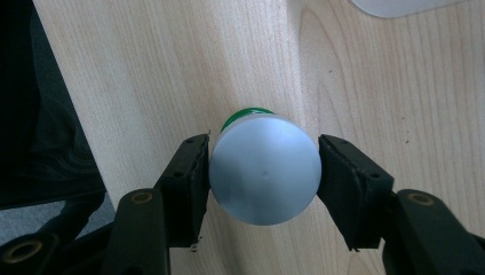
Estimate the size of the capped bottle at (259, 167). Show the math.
True size ≈ 3.8 cm
Endpoints: (211, 152), (318, 187)
Size in pixels = √((318 − 211)² + (187 − 152)²) = 113 px
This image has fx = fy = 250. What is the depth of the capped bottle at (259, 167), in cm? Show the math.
Distance = focal length × true size / size in pixels = 250 × 3.8 / 113 = 8.4 cm
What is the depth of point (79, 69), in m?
0.131
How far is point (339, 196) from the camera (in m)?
0.081
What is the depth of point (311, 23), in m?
0.129
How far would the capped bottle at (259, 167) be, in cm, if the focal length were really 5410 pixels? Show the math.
Distance = focal length × true size / size in pixels = 5410 × 3.8 / 113 = 181.9 cm
